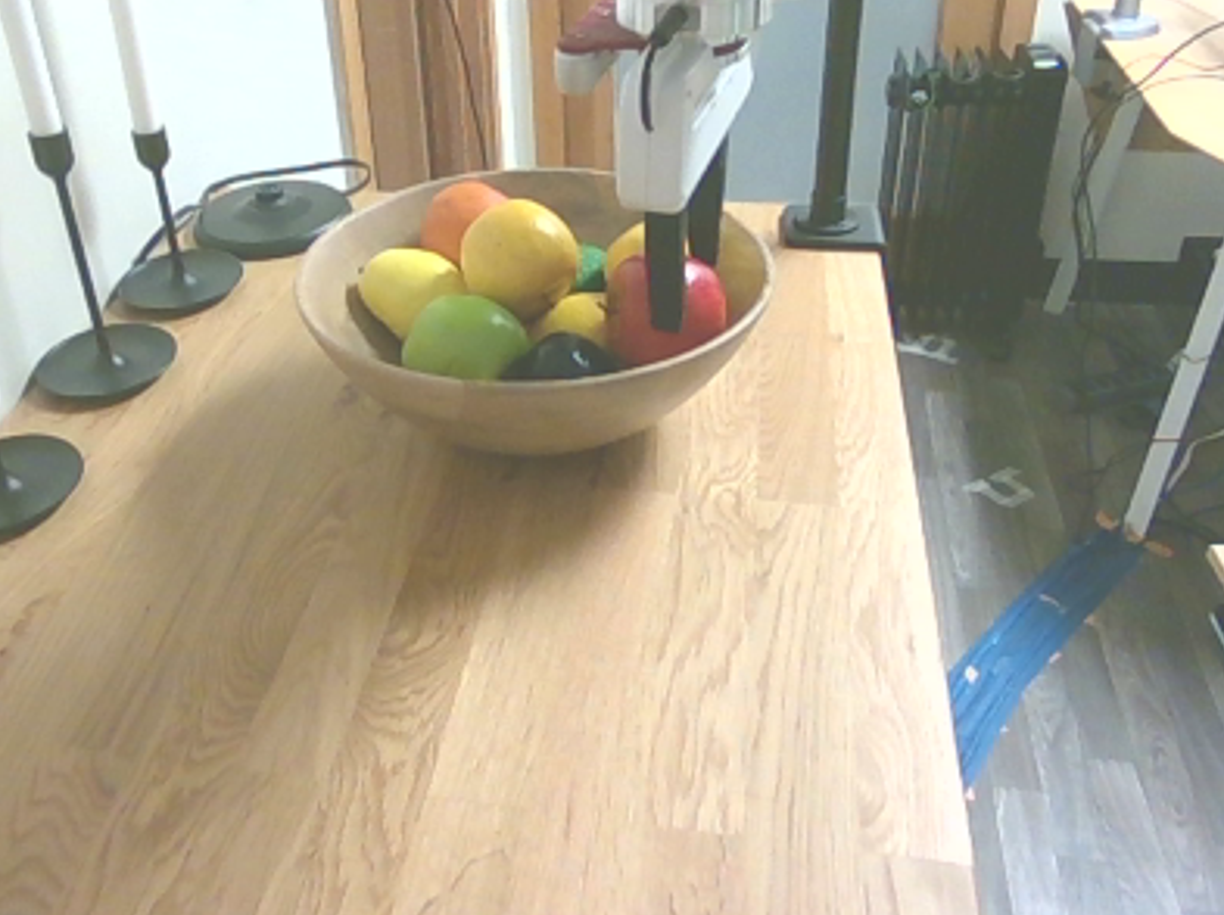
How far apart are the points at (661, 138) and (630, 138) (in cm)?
1.6
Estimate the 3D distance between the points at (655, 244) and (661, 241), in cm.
0.5
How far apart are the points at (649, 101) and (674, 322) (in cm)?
16.6
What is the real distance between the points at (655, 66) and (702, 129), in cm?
6.8
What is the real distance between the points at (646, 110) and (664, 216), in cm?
8.7
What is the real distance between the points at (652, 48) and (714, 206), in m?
0.196
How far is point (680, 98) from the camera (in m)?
0.620
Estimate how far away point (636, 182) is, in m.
0.642
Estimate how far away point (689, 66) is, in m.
0.629
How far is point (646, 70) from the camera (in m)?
0.609
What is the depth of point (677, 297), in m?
0.722
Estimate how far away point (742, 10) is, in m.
0.652
